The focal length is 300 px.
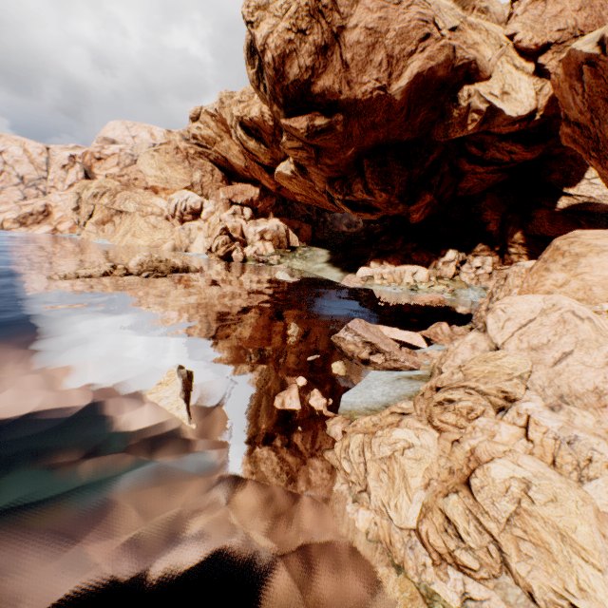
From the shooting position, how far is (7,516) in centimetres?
720

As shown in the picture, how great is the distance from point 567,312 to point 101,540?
1305cm

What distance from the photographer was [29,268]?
34812mm

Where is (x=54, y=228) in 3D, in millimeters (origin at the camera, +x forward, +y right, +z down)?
(79438, -65164, -19735)

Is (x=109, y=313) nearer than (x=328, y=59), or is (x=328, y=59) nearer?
(x=109, y=313)

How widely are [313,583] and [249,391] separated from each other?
7.92 meters

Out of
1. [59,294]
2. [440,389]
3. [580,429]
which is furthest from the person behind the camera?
[59,294]

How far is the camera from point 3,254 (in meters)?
42.4

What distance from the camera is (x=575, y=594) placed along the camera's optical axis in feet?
17.4

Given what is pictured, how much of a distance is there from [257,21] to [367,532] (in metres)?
43.1

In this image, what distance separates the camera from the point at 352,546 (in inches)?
287

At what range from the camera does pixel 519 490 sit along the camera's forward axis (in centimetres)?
639

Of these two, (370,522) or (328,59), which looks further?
(328,59)

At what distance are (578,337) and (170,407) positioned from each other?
1334 cm

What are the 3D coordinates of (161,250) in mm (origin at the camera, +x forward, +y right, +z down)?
(66875, -31452, -11808)

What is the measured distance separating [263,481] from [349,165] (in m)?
40.6

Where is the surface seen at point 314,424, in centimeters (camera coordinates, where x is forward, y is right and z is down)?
(1181, 42, 467)

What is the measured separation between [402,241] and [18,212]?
9496cm

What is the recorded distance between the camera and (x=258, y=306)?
28.2 meters

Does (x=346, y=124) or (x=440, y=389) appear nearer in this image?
(x=440, y=389)

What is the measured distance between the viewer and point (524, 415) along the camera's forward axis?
7625 mm

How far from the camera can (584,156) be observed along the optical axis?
29328mm

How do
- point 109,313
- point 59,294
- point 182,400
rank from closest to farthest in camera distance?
1. point 182,400
2. point 109,313
3. point 59,294
